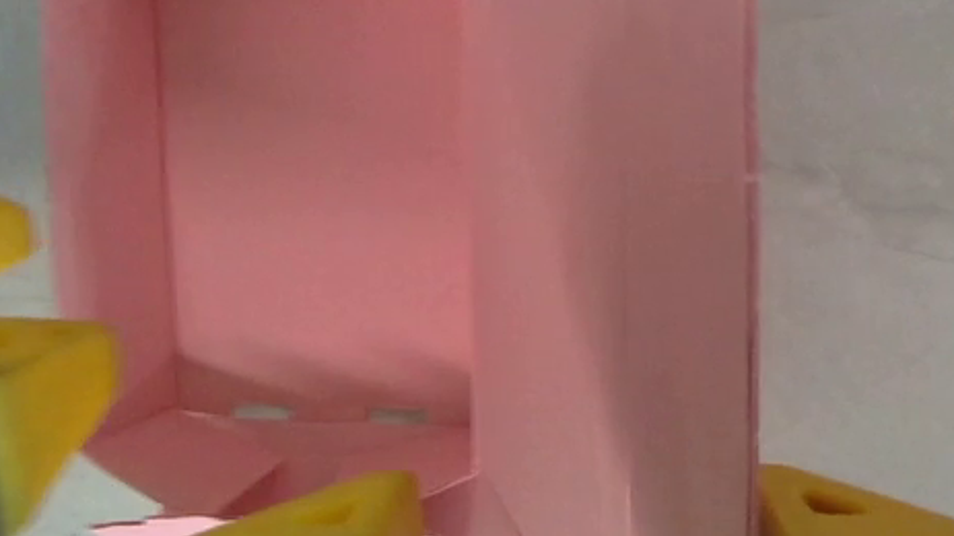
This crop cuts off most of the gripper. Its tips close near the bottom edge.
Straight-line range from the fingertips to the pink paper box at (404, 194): 0.169 m.
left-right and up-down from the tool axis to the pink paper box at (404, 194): Left by 0.051 m; down by 0.034 m.
